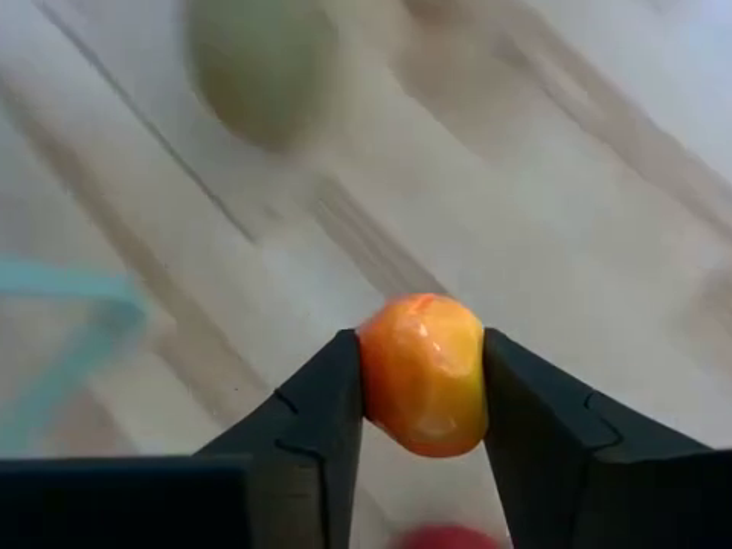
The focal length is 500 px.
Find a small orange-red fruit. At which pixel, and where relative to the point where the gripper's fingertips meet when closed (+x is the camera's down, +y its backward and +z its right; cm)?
(423, 374), offset (0.0, 2.0, -0.4)

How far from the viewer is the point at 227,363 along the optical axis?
7.75 inches

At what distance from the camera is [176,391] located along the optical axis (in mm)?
199

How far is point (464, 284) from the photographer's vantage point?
0.611ft

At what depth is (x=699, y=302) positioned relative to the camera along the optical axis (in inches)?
6.77

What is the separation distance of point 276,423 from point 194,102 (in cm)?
18.6

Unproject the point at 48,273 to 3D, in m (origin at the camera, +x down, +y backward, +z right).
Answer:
(0.000, -0.215, -0.136)

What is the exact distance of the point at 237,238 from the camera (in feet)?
0.666

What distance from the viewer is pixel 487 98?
0.194 meters

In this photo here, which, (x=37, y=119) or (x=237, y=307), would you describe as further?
(x=37, y=119)

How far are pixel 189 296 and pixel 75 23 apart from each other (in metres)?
0.142

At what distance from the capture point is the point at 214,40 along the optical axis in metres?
0.168

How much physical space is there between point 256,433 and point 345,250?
0.443 feet

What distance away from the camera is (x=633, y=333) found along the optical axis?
17.4cm

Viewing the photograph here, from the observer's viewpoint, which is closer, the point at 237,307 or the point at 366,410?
the point at 366,410

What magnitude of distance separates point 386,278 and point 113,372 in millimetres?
118

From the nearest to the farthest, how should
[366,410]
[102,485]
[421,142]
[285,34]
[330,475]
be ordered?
[102,485] < [330,475] < [366,410] < [285,34] < [421,142]

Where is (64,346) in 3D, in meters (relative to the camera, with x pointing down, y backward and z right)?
(0.030, -0.209, -0.125)
